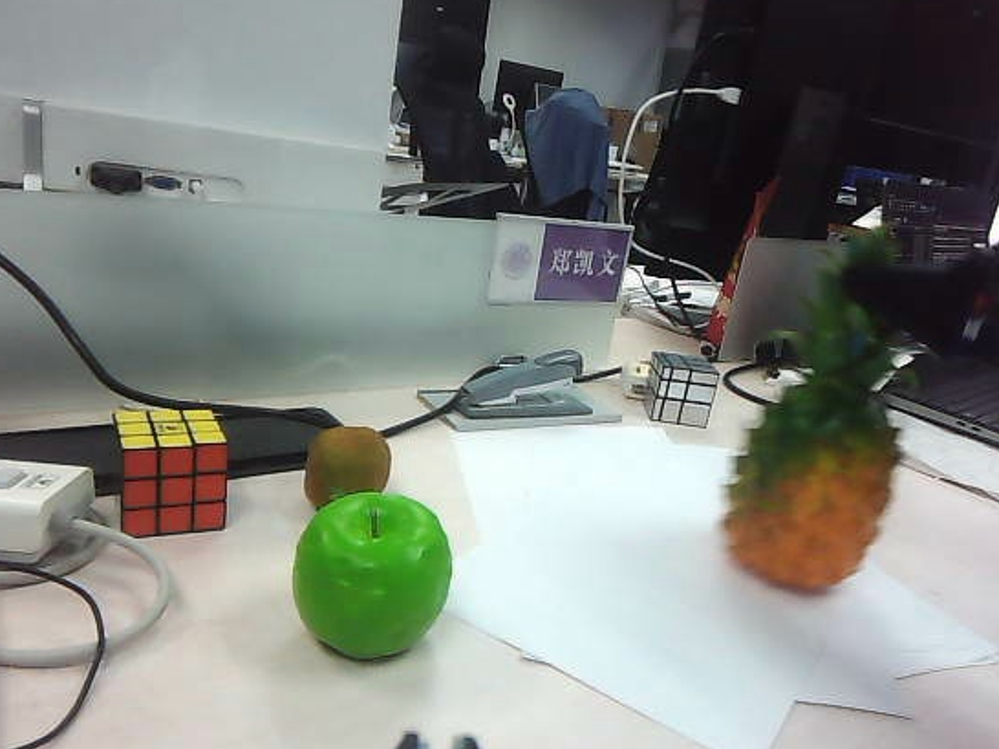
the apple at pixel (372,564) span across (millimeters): 72
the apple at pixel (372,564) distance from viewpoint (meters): 0.38
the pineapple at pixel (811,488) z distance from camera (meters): 0.50
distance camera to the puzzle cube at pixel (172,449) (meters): 0.47
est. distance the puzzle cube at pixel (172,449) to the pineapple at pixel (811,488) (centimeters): 37
